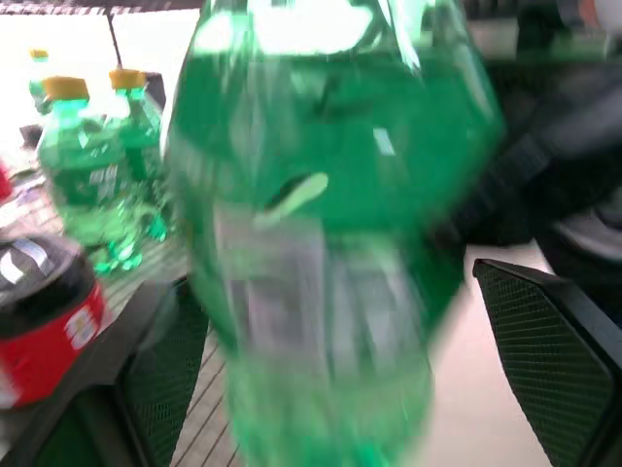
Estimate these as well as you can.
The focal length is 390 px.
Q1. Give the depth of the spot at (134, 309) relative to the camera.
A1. It's 7.0 centimeters away.

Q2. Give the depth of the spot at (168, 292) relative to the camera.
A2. It's 7.4 centimeters away.

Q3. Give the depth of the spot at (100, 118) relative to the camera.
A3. It's 29.9 centimeters away.

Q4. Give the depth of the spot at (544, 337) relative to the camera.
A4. It's 7.2 centimeters away.

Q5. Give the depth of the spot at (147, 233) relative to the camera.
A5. It's 38.2 centimeters away.

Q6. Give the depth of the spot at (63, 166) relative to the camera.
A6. It's 28.3 centimeters away.

